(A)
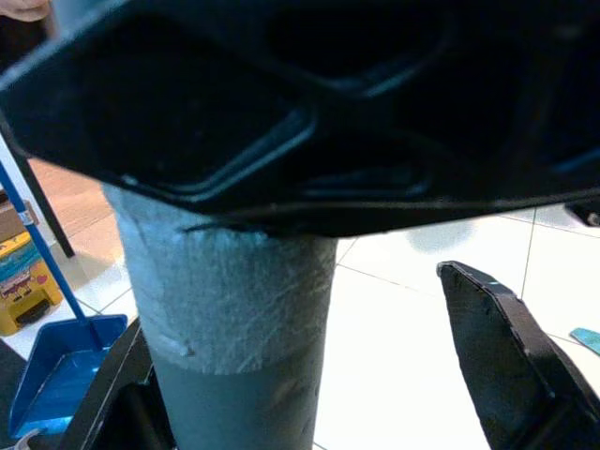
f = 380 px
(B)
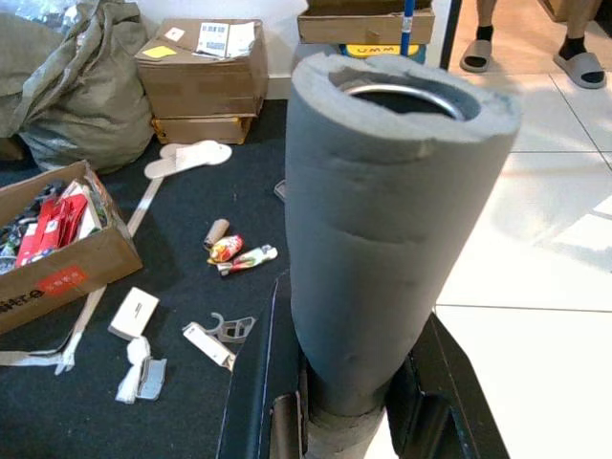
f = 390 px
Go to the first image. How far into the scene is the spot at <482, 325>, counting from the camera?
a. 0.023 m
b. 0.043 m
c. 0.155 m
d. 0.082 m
d
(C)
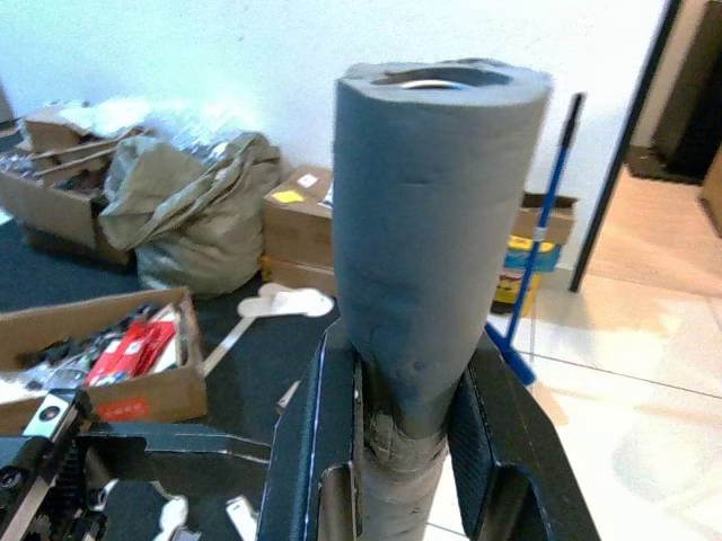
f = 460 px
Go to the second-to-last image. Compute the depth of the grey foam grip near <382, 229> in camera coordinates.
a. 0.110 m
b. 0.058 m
b
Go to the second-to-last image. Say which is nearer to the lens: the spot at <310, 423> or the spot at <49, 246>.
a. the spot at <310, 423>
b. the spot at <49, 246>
a
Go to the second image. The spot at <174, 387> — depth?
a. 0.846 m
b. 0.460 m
a
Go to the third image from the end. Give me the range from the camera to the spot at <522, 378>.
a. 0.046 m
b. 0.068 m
b
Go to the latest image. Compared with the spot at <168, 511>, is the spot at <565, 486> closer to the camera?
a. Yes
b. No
a
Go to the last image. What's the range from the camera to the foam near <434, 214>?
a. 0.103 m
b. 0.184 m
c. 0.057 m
c
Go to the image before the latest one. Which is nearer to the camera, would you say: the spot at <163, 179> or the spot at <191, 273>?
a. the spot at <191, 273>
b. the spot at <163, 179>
a
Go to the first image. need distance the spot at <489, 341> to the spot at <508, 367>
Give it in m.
0.007 m
